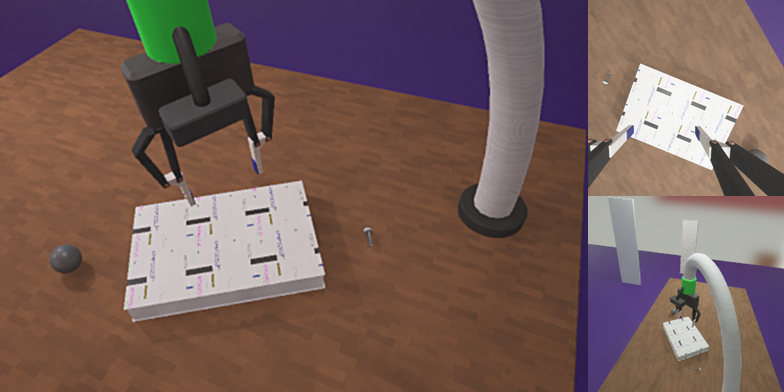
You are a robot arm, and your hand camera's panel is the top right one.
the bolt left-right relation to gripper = left
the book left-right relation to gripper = right
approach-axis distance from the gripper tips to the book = 0.10 meters
